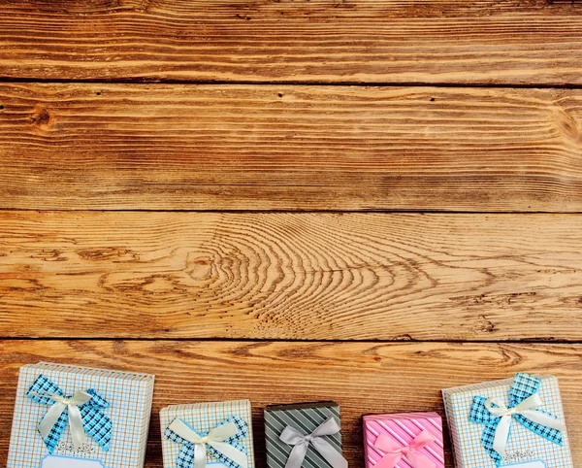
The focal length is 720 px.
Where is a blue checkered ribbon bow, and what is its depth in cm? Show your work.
Pixel: (516, 412)
Opposite edges: (471, 421), (553, 415)
Size in pixels = sqrt((553 - 471)^2 + (421 - 415)^2) = 82 px
Real size: about 5.2 cm
Depth = focal length * real size / size in pixels = 720 * 5.2 / 82 = 45.7 cm
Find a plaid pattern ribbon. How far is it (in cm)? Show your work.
Pixel: (71, 414)
Opposite edges: (27, 391), (111, 435)
Size in pixels = sqrt((111 - 27)^2 + (435 - 391)^2) = 95 px
Real size: about 6.0 cm
Depth = focal length * real size / size in pixels = 720 * 6.0 / 95 = 45.5 cm
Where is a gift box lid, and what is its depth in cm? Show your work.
Pixel: (404, 417)
Opposite edges: (363, 417), (439, 416)
Size in pixels = sqrt((439 - 363)^2 + (417 - 416)^2) = 76 px
Real size: about 5.0 cm
Depth = focal length * real size / size in pixels = 720 * 5.0 / 76 = 47.4 cm
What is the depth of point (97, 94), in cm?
48.7
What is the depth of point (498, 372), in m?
0.485
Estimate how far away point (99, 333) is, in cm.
48.4
